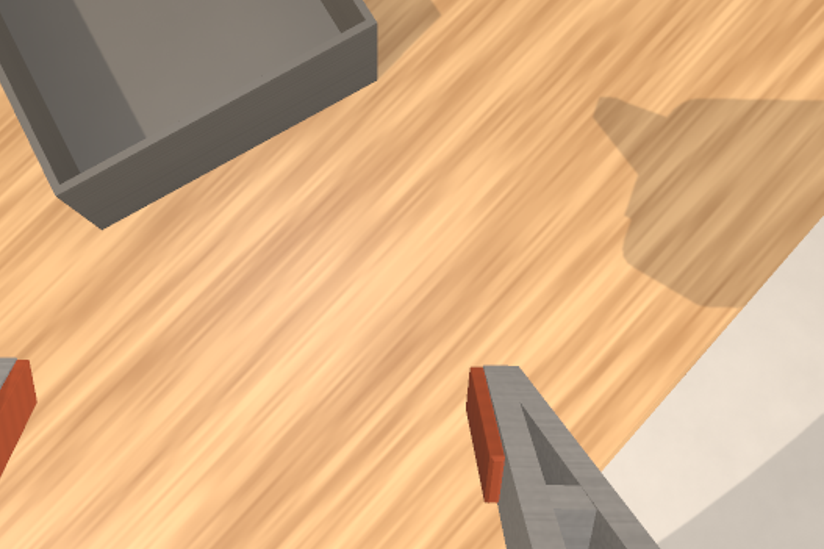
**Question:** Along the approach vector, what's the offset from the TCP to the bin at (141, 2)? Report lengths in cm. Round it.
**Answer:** Roughly 30 cm.

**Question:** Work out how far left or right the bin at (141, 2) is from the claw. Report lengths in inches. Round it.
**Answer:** 3 in left, more or less.

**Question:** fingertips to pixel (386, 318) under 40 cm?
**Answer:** Yes

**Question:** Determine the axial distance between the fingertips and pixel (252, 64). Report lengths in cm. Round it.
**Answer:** 28 cm or so.

